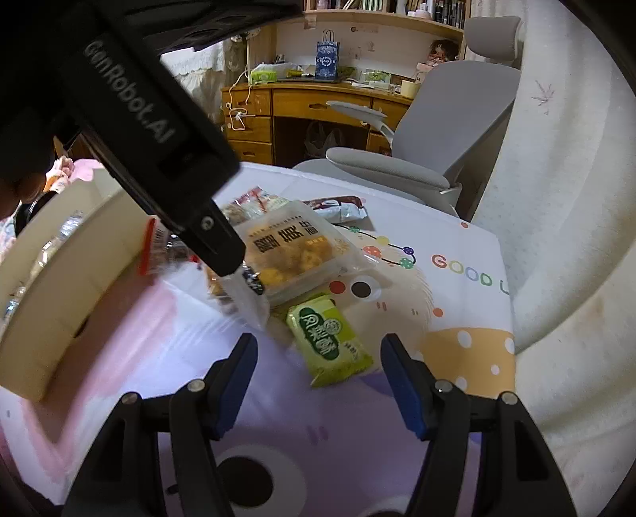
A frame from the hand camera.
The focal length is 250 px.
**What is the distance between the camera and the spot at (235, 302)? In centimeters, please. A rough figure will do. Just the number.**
17

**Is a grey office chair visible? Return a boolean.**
True

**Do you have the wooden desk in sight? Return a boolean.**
True

